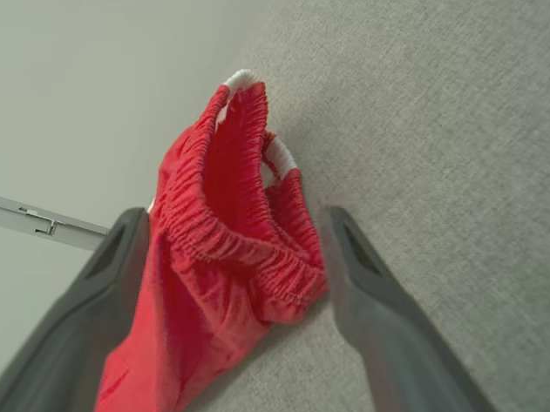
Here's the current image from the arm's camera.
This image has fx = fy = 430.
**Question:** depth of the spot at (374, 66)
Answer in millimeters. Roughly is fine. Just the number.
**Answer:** 190

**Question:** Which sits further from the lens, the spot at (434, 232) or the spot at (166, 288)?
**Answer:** spot at (166, 288)

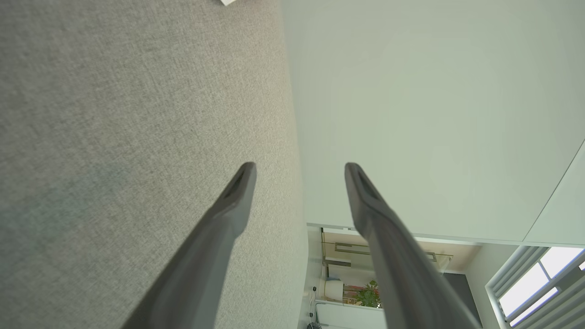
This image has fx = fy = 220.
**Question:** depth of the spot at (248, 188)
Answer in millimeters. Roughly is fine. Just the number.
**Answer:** 88

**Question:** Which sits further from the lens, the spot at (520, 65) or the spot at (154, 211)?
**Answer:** spot at (520, 65)

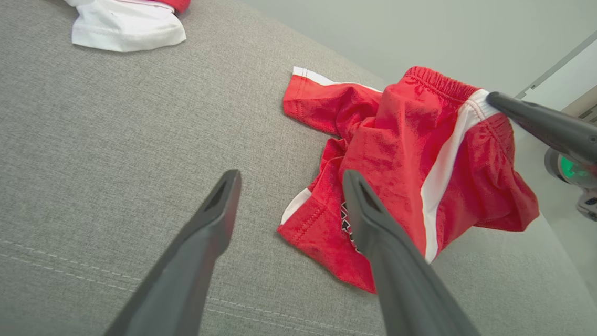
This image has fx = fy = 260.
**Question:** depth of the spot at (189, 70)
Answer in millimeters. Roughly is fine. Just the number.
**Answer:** 222

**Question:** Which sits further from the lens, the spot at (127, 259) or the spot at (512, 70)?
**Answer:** spot at (512, 70)

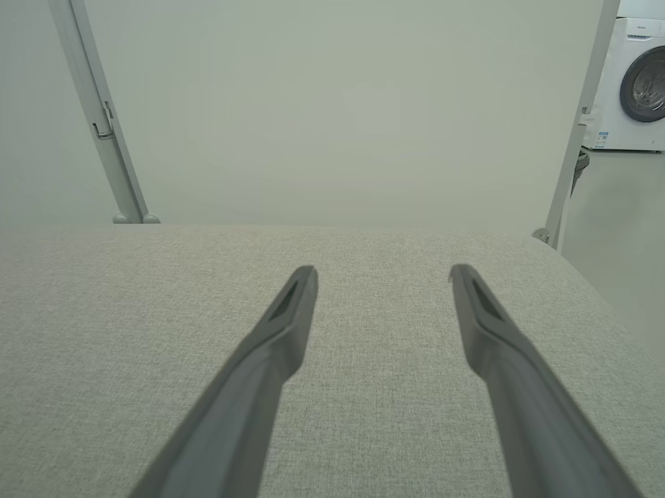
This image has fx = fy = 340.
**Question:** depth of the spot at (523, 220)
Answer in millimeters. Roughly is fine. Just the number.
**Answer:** 679

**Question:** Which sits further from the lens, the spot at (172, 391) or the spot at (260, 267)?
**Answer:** spot at (260, 267)

